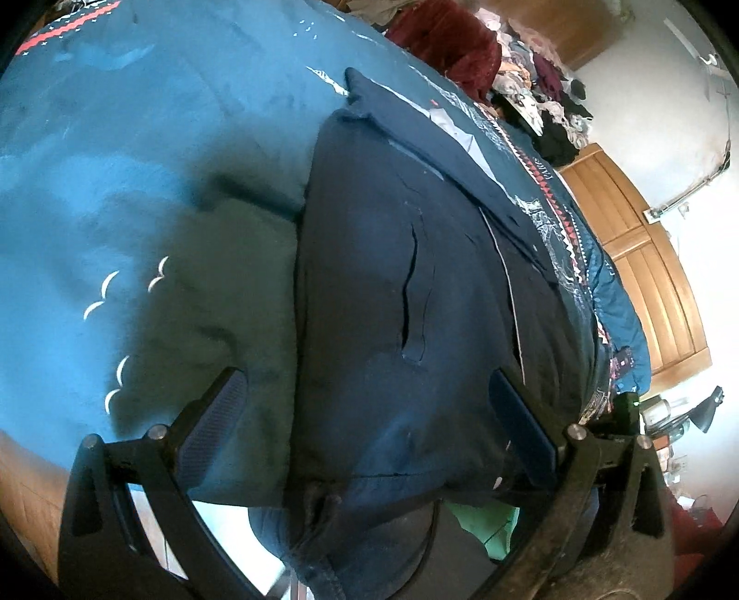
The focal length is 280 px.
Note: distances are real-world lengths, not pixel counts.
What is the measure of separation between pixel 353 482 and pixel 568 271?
67.7 centimetres

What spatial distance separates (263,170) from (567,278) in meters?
0.644

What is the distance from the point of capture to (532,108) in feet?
3.891

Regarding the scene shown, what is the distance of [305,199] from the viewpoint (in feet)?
0.490

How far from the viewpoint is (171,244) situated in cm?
9.4

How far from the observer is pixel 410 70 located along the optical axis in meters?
0.569

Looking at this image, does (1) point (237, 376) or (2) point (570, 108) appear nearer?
(1) point (237, 376)

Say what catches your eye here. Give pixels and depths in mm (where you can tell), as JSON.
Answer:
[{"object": "bedspread", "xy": [115, 138]}, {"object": "garment", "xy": [406, 286], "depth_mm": 166}]

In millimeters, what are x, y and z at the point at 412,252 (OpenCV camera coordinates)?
(32, -32, 184)

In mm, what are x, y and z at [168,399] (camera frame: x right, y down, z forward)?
(-68, 35, 79)

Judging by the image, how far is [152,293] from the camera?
0.085 m

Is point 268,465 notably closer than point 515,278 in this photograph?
Yes

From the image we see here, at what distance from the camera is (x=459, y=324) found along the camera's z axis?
18.8 cm

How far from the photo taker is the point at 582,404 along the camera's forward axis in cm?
34.0

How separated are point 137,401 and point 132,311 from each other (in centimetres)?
3.2

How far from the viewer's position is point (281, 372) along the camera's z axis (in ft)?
0.369

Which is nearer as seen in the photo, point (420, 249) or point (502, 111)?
point (420, 249)

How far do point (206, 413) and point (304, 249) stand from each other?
3.51 inches
